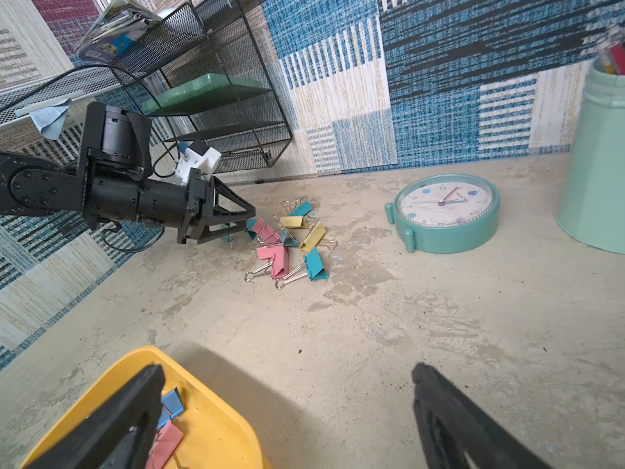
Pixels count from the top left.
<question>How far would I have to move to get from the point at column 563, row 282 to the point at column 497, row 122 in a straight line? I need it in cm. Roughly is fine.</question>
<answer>30</answer>
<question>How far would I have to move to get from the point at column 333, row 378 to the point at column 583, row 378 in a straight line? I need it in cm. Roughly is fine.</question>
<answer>20</answer>
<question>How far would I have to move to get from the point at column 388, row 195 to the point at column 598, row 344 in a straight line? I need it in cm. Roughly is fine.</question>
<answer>32</answer>
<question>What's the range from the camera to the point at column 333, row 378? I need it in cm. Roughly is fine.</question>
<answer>28</answer>
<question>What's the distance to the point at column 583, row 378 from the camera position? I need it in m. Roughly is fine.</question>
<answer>0.23</answer>
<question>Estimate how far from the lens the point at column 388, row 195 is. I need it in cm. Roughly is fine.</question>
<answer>50</answer>
